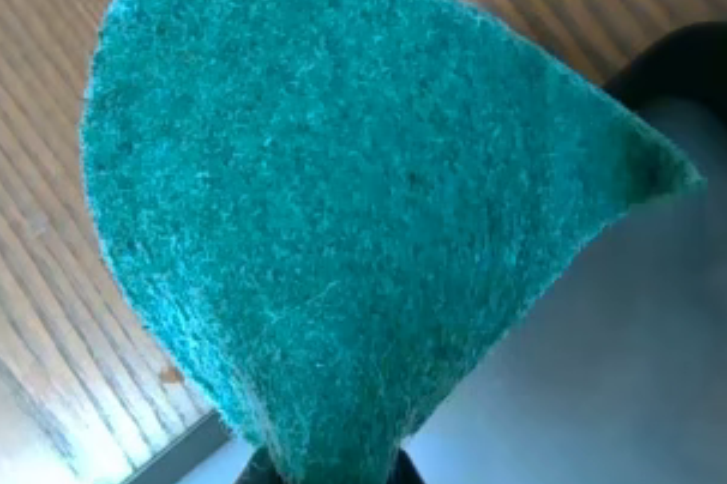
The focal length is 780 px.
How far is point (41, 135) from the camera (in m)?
0.247
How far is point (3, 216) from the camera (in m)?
0.244
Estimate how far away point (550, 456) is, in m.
0.220
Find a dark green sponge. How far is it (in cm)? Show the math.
Position in the image: (358, 166)
Edge pixels: (151, 332), (471, 8)
Apparent size = √((471 - 151)² + (332 - 8)²) = 455 px
Physical size ≈ 5.1 cm
Distance from the camera = focal length · physical size / apparent size = 780 · 5.1 / 455 = 8.7 cm
